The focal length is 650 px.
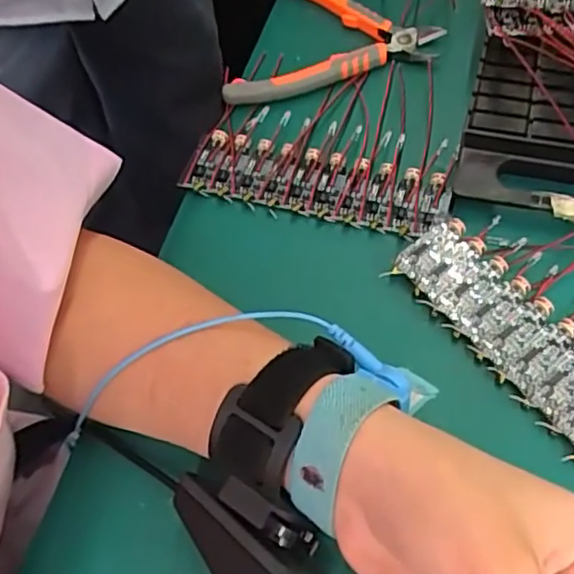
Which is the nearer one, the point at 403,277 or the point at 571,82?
the point at 403,277

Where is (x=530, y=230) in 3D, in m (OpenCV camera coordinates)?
(0.135, -0.032, 0.348)

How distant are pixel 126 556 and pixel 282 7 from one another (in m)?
0.396

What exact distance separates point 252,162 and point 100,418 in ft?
0.580

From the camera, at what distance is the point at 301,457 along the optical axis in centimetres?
23.1

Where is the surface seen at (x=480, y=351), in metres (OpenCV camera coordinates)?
(0.097, 0.031, 0.320)

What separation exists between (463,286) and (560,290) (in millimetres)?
51

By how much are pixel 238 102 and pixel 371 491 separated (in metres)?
0.301

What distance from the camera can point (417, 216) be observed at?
0.367 m

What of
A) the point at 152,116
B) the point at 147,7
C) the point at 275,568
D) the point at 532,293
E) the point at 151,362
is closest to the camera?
the point at 275,568

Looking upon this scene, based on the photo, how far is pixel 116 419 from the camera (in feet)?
0.995

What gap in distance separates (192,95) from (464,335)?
691 mm

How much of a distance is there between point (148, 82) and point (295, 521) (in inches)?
30.09

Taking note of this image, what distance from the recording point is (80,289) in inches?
12.09

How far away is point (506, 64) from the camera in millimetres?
417

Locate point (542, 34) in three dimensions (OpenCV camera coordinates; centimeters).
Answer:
(15.5, -15.3, 37.0)

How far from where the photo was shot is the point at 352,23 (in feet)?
1.517

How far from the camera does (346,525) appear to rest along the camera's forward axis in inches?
8.97

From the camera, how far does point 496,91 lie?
41.1 centimetres

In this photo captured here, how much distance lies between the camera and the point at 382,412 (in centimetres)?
22.7

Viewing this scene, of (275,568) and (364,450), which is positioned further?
(275,568)

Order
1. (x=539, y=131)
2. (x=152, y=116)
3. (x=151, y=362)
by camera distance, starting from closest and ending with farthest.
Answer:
(x=151, y=362)
(x=539, y=131)
(x=152, y=116)

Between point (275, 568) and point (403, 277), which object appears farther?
point (403, 277)
